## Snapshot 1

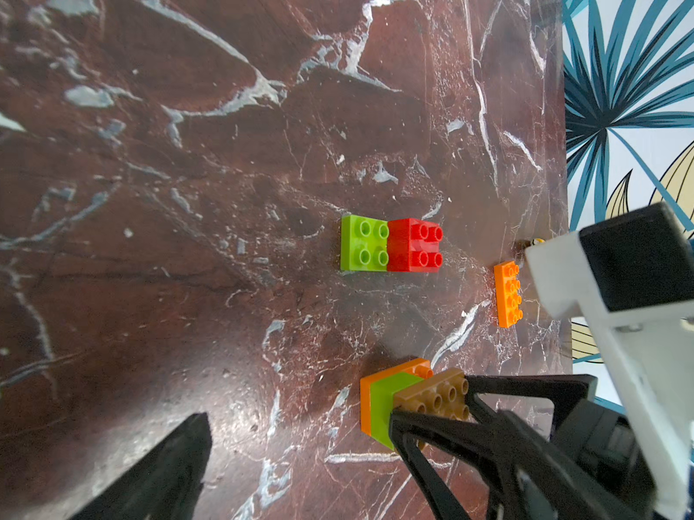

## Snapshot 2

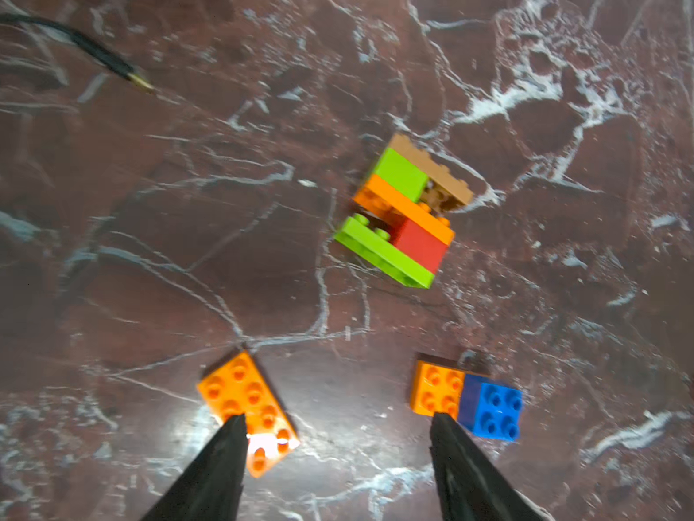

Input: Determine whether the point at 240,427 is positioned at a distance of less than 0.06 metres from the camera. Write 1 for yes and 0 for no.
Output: 0
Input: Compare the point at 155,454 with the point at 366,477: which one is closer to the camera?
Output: Closer: the point at 155,454
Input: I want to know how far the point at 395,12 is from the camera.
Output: Approximately 0.223 metres.
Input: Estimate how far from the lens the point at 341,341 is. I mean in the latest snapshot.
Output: Roughly 0.203 metres from the viewpoint.
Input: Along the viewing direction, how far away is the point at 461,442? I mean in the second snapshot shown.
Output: I'd say 0.078 metres.
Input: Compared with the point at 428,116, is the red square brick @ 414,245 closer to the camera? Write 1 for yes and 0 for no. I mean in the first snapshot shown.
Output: 1
